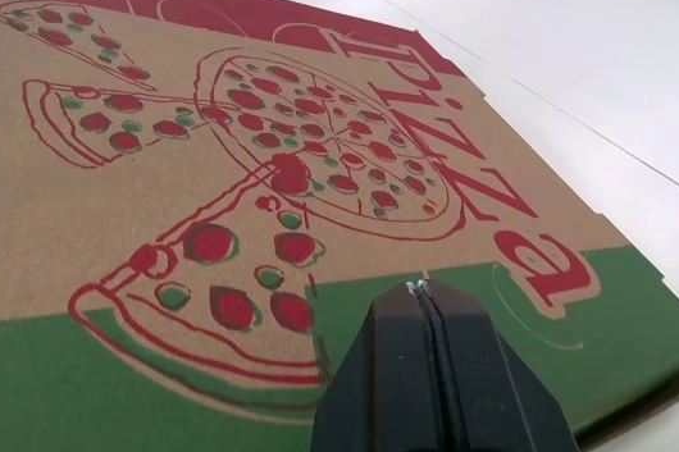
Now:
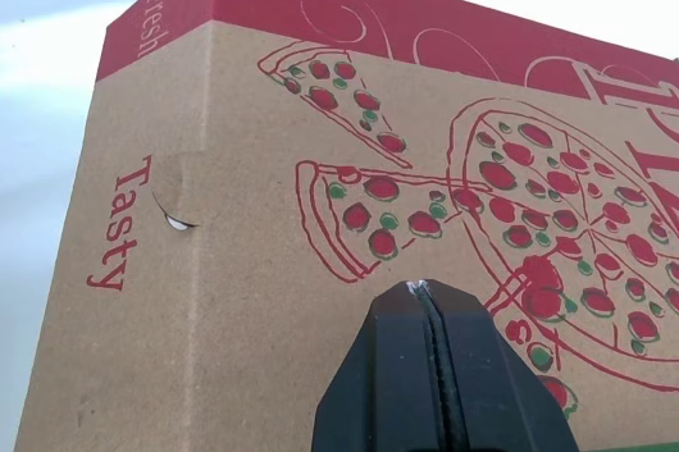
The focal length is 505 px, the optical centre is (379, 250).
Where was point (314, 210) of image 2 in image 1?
[45, 116]
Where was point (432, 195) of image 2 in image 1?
[178, 110]
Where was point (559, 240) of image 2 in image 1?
[306, 143]
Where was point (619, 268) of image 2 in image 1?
[362, 162]
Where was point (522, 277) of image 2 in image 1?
[271, 167]
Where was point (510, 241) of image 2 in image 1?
[259, 143]
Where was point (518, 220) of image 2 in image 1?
[267, 130]
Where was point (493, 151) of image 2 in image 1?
[242, 83]
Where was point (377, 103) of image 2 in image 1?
[117, 44]
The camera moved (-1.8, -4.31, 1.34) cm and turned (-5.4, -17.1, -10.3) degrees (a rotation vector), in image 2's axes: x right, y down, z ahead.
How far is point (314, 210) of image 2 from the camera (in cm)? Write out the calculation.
In image 1: (45, 116)
Lens distortion: small
With the camera's turn undone = (45, 116) rotated by (5.4, 17.1, 10.3) degrees = (252, 44)
Shift in y = 44 - 210 = -166 px
Pixels from centre = 44 - 250 = -206 px
Depth = (focal length × move down - pixels from centre × move ahead) / shift = (505 × (-4.31) - (-206) × 1.34) / (-166) = (-2176.55 - (-276.04)) / (-166) = -1900.51 / (-166) = 11.4 cm
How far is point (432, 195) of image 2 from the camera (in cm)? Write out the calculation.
In image 1: (178, 110)
Lens distortion: small
With the camera's turn undone = (178, 110) rotated by (5.4, 17.1, 10.3) degrees = (365, 48)
Shift in y = 48 - 195 = -147 px
Pixels from centre = 48 - 250 = -202 px
Depth = (focal length × move down - pixels from centre × move ahead) / shift = (505 × (-4.31) - (-202) × 1.34) / (-147) = (-2176.55 - (-270.68)) / (-147) = -1905.87 / (-147) = 13.0 cm
